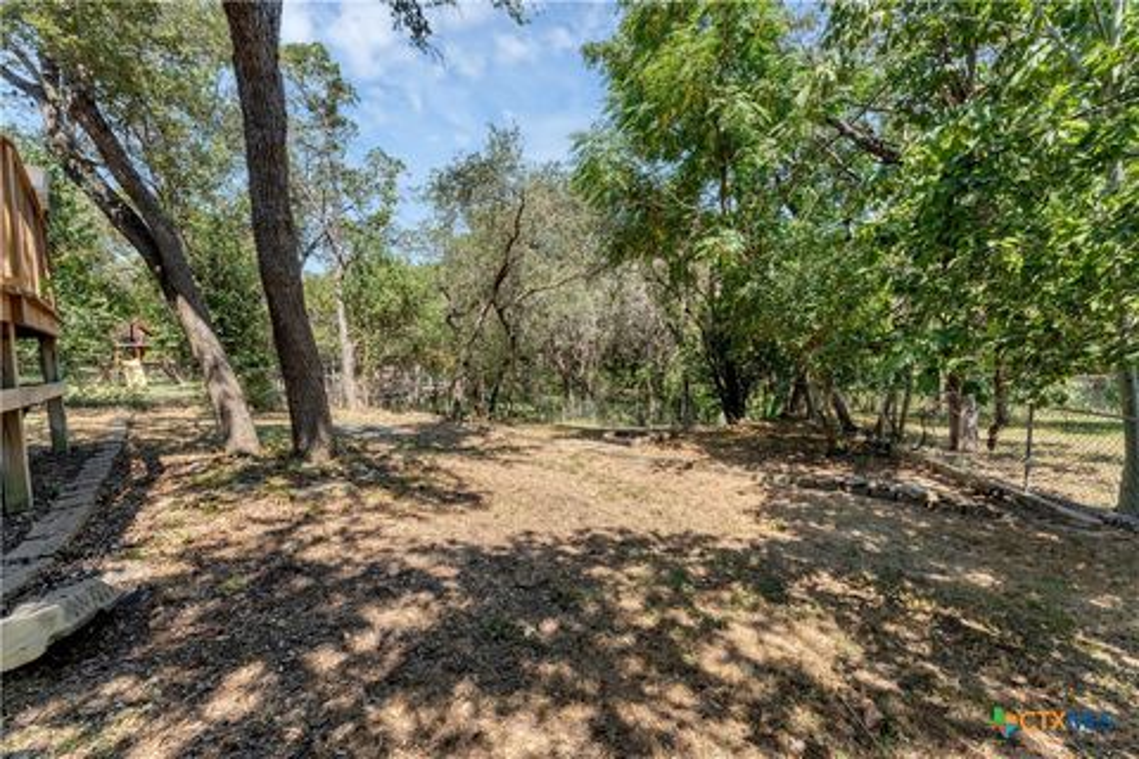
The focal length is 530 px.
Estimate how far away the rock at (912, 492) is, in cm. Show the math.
Edges: (891, 490), (928, 496)
Physical size ≈ 37.6 cm
Apparent size = √((928 − 891)² + (496 − 490)²) = 37 px
Depth = focal length × physical size ÷ apparent size = 530 × 37.6 ÷ 37 = 538.6 cm
